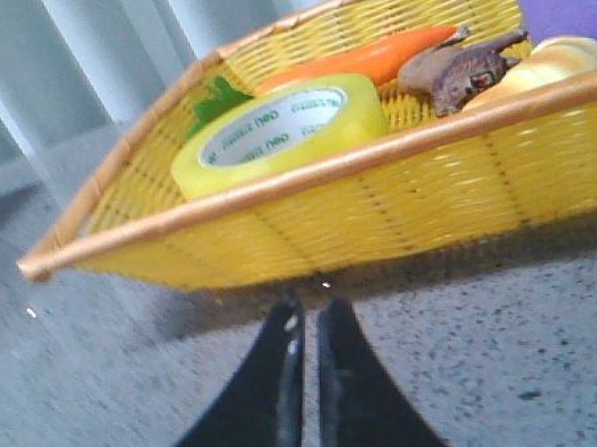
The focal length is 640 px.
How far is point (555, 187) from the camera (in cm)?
23.0
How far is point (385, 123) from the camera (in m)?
0.308
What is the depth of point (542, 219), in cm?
24.8
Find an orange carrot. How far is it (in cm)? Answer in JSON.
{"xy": [379, 58], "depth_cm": 42.1}
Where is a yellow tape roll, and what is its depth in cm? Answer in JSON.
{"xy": [291, 127], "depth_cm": 36.8}
